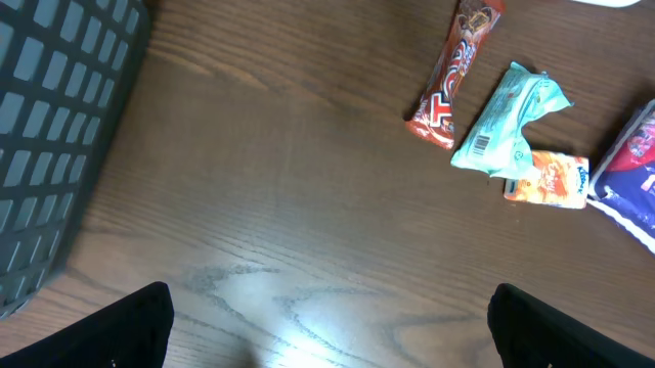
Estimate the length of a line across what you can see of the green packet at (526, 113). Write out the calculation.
True span ≈ 10.5 cm
Endpoints: (489, 174), (549, 78)
Span in the image = √((549 - 489)² + (174 - 78)²) = 113 px
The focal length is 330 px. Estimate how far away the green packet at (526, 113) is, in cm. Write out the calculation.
Distance from the camera = focal length × true span / span in the image = 330 × 10.5 / 113 = 30.7 cm
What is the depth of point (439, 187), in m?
0.36
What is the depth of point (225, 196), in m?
0.36
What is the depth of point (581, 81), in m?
0.37
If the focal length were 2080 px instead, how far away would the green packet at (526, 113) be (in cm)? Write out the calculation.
Distance from the camera = focal length × true span / span in the image = 2080 × 10.5 / 113 = 193.3 cm
